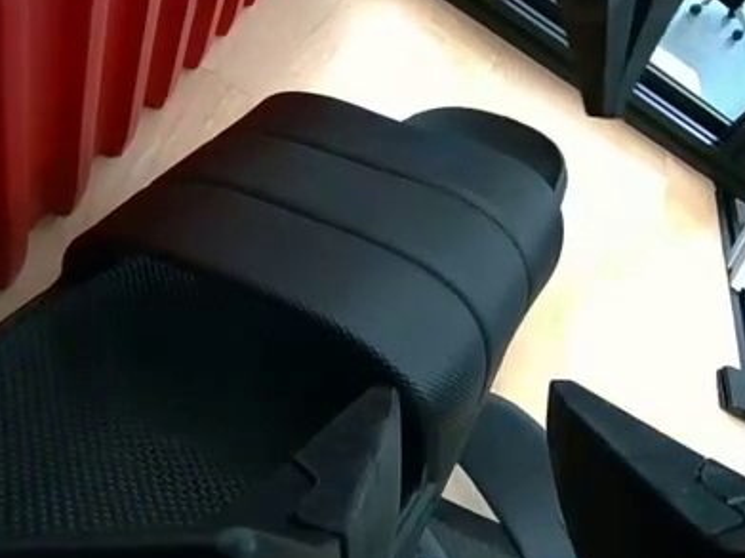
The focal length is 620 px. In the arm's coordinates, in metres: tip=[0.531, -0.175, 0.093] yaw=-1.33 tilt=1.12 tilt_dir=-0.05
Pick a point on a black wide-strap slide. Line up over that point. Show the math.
Black wide-strap slide: at (185, 442)
Where the gripper would land: (438, 429)
Gap right in the image: about -0.041 m
Gap up in the image: about -0.003 m
Image right, in the arm's axes = (cos(yaw), sin(yaw)) = (cos(-1.33), sin(-1.33)) = (0.238, -0.971)
Image up, in the arm's axes = (-sin(yaw), cos(yaw)) = (0.971, 0.238)
Move = gap right * image right + gap up * image up = -0.041 * (0.238, -0.971) + (-0.003) * (0.971, 0.238) = (-0.013, 0.039) m
Target = tip + move = (0.531, -0.175) + (-0.013, 0.039) = (0.518, -0.136) m
Distance to move = sqrt((-0.013)^2 + 0.039^2) = 0.041 m
Lined up to begin with (within 0.02 m)? 0.041 >= 0.02, so no
